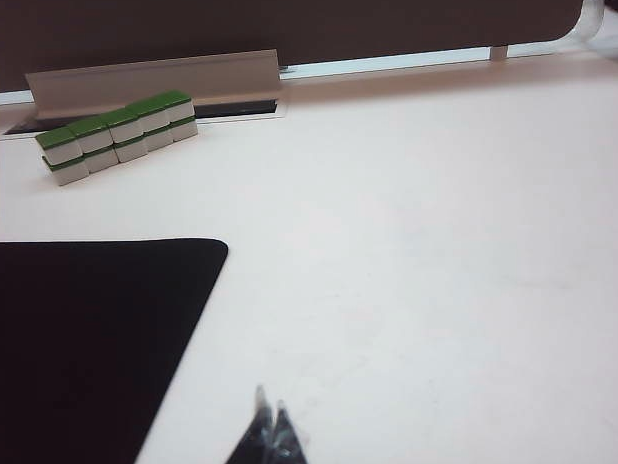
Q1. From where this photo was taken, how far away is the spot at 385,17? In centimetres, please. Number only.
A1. 62.4

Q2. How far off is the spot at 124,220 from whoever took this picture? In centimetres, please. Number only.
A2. 40.9

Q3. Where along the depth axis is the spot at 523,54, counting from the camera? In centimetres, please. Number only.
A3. 68.0

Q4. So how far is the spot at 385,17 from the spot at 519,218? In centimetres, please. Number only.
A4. 39.8

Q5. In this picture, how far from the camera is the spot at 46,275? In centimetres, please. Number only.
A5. 34.8

